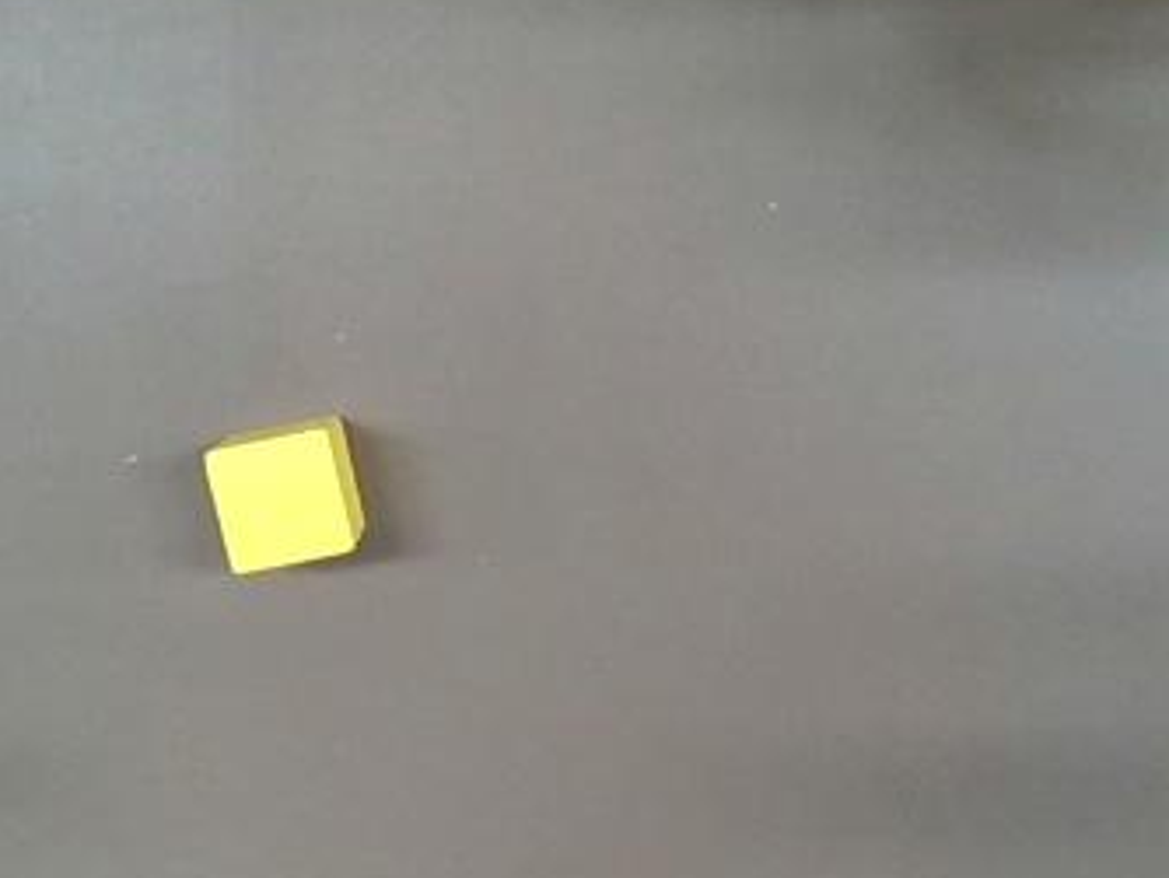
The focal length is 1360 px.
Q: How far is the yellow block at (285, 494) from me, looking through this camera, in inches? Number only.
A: 20.8
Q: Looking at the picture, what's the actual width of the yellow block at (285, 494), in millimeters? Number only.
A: 54
